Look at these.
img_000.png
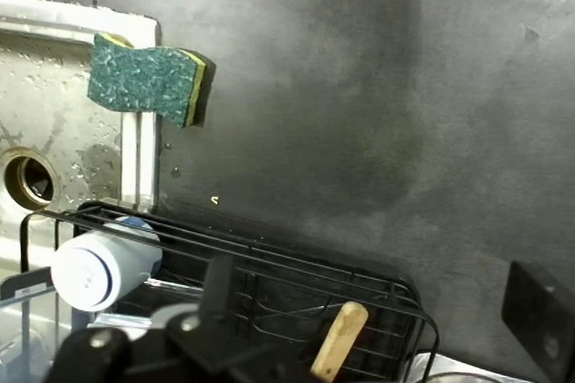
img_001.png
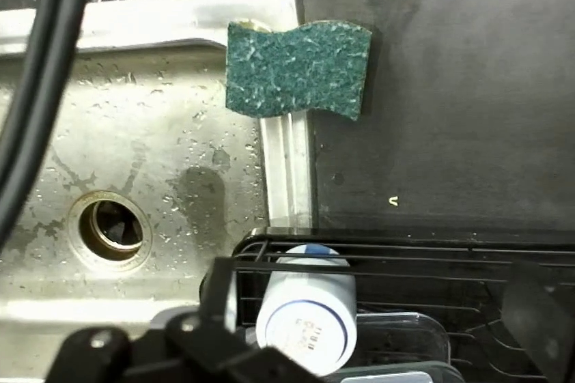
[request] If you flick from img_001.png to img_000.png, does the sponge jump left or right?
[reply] left
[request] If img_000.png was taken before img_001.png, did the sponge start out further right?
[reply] no
